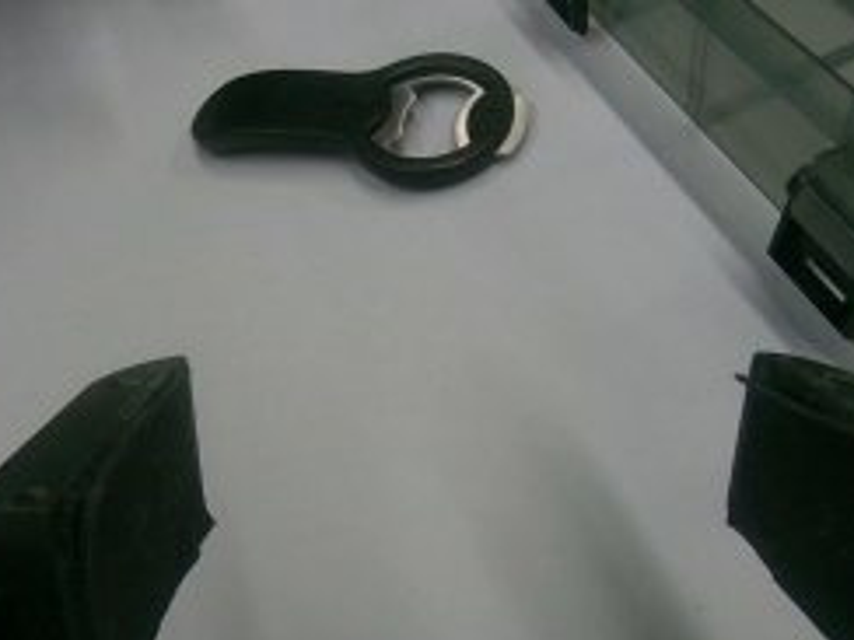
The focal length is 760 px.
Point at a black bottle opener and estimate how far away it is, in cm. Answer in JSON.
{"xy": [281, 110], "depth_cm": 21.5}
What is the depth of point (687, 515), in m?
0.15
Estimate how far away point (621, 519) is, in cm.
14.8
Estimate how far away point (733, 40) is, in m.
0.16
